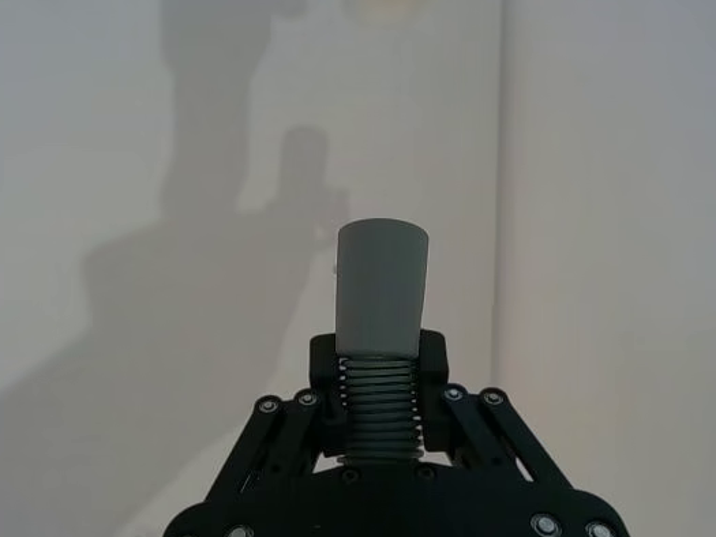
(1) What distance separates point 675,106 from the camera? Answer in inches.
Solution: 14.0
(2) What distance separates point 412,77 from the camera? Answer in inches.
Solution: 12.5
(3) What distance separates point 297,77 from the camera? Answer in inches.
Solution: 10.8
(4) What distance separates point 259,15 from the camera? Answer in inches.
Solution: 10.3
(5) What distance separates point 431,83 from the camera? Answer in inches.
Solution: 12.9
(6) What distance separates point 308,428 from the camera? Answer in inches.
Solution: 5.6
